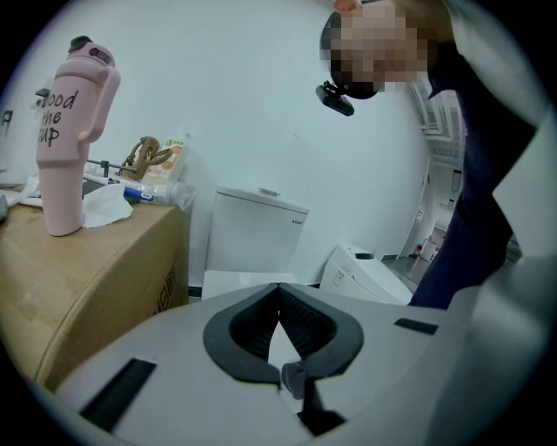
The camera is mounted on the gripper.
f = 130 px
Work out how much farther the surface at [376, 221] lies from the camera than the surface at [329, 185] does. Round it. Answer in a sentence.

In this image, the surface at [376, 221] is behind the surface at [329, 185] by roughly 0.30 m.

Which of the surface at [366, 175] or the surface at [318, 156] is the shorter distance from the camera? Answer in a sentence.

The surface at [366, 175] and the surface at [318, 156] differ in depth, and the closer of them is the surface at [318, 156].

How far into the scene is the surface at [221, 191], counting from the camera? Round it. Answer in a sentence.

Looking through the camera, the surface at [221, 191] is about 0.37 m away.

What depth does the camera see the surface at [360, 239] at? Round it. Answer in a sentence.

The scene depth at the surface at [360, 239] is 1.03 m.

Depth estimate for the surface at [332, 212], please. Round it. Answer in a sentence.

The image puts the surface at [332, 212] at a depth of 0.82 m.

